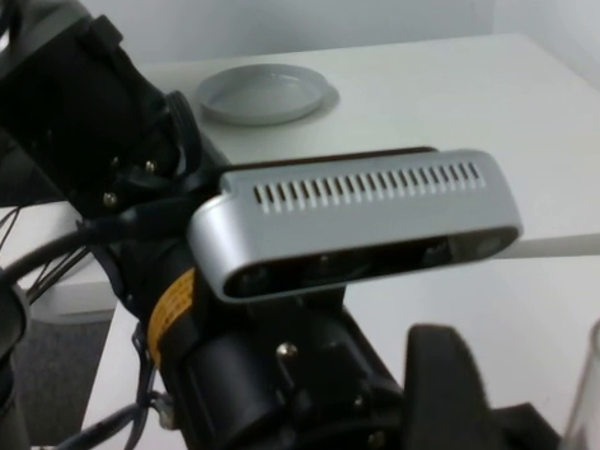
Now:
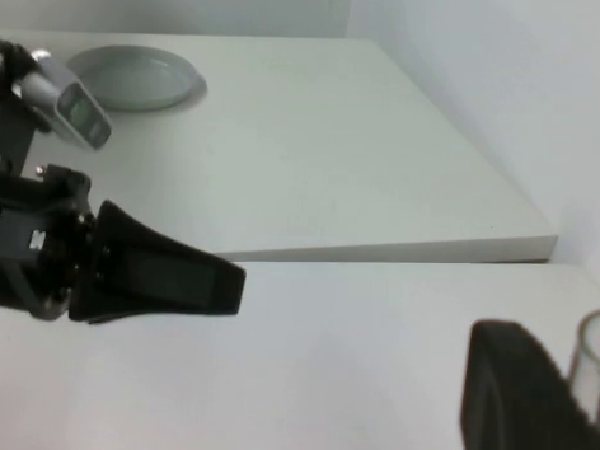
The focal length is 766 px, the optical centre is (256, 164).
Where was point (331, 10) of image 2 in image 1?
[472, 12]
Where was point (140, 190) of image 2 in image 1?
hidden
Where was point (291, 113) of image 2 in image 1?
[431, 113]
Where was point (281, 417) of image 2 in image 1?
hidden
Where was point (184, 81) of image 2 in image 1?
[315, 92]
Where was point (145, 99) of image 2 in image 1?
[275, 113]
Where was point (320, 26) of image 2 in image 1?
[462, 29]
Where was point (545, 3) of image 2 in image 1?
out of view
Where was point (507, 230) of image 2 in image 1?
out of view
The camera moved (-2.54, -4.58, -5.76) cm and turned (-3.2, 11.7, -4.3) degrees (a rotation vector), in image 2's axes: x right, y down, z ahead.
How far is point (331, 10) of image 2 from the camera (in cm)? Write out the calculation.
Match in image 1: (472, 12)
Lens distortion: small
With the camera's turn undone = (472, 12) rotated by (3.2, -11.7, 4.3) degrees = (324, -16)
Parallax in y = -16 − 10 = -26 px
Pixels from centre = -16 − 164 = -180 px
Depth = (focal length × move down − pixels from centre × move ahead) ÷ parallax = (766 × (-4.58) − (-180) × (-5.76)) ÷ (-26) = (-3508.28 − 1036.8) ÷ (-26) = -4545.08 ÷ (-26) = 174.8 cm
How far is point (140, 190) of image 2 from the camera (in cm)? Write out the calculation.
Match in image 1: hidden, so can't triangulate
Depth ≈ 93.8 cm
